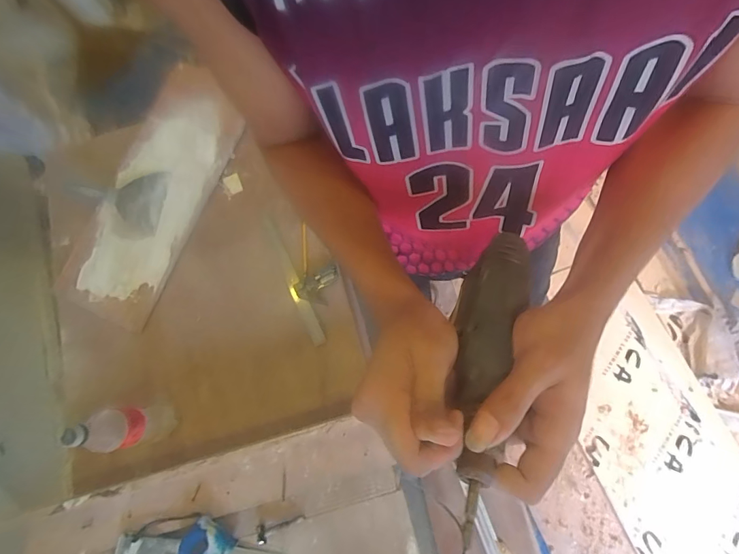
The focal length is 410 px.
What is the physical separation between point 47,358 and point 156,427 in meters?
1.167

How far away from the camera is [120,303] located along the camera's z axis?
83.0cm

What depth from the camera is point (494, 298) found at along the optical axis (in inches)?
12.36

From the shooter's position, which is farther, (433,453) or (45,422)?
(45,422)

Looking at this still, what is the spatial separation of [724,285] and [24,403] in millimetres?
2549

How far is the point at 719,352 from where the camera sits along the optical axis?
4.471ft

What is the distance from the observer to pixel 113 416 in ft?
2.077

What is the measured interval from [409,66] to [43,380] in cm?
185.4

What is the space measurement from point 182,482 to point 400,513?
39.0cm

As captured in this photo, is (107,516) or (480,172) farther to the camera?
(107,516)

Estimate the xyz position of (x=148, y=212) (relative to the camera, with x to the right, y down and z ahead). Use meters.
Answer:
(-0.474, -0.139, 0.873)

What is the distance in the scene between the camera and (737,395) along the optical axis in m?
1.347

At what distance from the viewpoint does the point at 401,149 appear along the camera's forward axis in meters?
0.309

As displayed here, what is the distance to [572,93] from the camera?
0.824 feet

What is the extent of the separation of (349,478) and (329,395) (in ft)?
0.486

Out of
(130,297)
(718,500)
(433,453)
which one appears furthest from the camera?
(718,500)

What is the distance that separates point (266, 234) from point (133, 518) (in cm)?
57.3

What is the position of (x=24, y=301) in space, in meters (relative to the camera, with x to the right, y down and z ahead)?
(-1.235, 0.087, 1.460)

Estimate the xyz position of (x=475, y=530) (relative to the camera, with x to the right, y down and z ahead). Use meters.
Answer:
(0.330, 0.787, 1.264)

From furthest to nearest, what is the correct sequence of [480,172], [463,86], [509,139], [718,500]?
[718,500] > [480,172] > [509,139] > [463,86]

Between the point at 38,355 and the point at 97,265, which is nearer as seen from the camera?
the point at 97,265

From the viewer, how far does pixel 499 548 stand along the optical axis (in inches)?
48.51

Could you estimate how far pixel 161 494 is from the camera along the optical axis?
0.724 m
